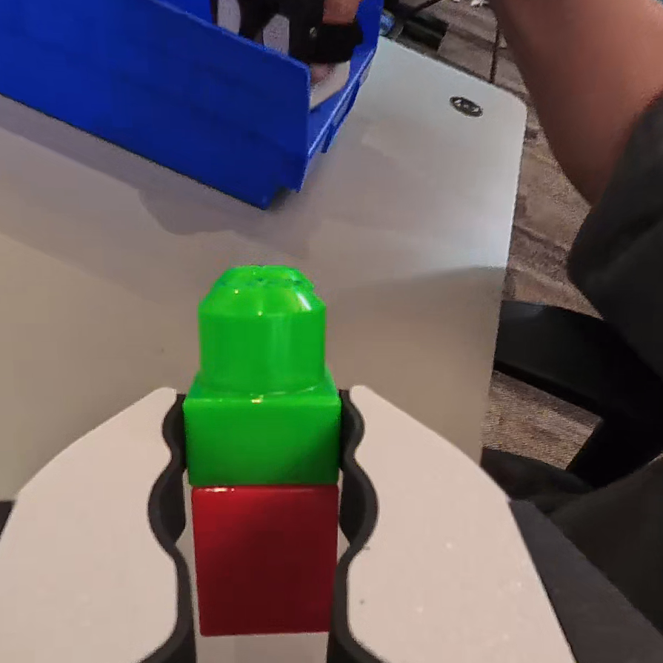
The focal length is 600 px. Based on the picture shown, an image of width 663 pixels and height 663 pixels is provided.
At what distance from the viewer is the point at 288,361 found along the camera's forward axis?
117 mm

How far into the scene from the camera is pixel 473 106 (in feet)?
2.19

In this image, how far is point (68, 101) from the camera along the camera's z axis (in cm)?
41.6

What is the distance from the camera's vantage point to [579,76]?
0.42 m

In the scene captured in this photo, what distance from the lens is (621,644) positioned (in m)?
0.07

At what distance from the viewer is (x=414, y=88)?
2.134ft

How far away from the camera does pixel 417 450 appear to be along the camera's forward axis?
10.4cm

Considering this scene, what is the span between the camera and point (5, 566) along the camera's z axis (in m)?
0.07

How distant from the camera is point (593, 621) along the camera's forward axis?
0.07 meters

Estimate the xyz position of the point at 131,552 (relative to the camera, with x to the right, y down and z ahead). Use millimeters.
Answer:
(-28, 31, 76)
